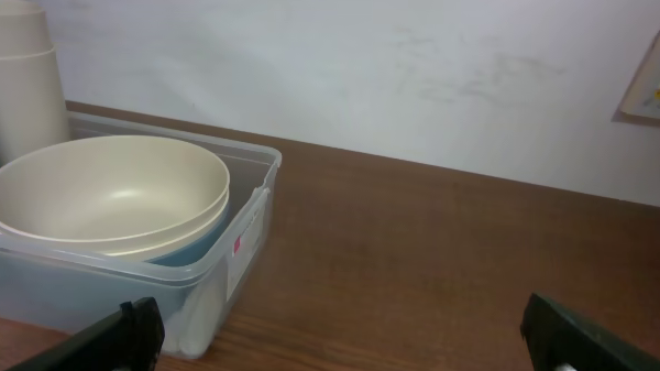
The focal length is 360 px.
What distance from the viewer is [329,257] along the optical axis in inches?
14.92

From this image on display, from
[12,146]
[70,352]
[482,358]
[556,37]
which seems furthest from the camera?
[556,37]

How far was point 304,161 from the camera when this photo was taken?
1.888ft

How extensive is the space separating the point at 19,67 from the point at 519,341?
0.48 m

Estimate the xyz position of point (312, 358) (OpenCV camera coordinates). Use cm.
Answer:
(-1.3, 13.3, 27.3)

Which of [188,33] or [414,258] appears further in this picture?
[188,33]

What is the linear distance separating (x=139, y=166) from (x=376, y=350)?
0.29 metres

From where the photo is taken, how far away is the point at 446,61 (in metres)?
0.54

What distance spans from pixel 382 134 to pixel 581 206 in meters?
0.33

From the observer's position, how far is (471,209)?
503 millimetres

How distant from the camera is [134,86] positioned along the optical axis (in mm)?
646

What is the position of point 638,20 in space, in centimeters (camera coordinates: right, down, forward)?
(41.4, -22.2, 47.0)

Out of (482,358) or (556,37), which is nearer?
(482,358)

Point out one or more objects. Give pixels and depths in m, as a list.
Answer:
- container (244, 227): 0.267 m
- cream cup (25, 83): 0.299 m
- bowl (107, 193): 0.353 m
- white wall (370, 65): 0.559 m
- small panel (657, 71): 0.484 m

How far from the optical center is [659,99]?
0.50m

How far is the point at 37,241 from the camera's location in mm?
214

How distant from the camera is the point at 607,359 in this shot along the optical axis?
0.214 ft

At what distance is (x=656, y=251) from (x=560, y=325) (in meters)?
0.55
